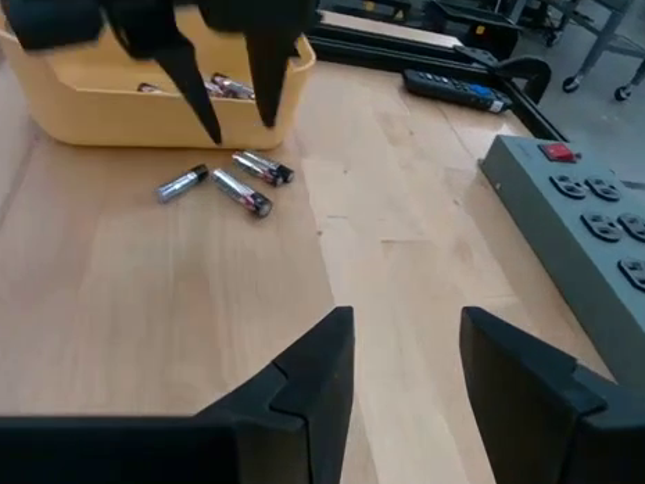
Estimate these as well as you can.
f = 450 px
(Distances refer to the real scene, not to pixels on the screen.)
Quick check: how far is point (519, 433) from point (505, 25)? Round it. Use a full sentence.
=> The vector from point (519, 433) to point (505, 25) has a length of 243 cm.
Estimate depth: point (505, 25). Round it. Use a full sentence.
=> Seen from the camera, point (505, 25) lies at a depth of 208 cm.
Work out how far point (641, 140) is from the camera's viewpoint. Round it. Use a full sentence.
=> Point (641, 140) lies at roughly 269 cm from the camera.
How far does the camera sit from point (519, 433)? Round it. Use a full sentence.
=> The estimated depth of point (519, 433) from the camera is 7 cm.
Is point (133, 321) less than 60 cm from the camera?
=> yes
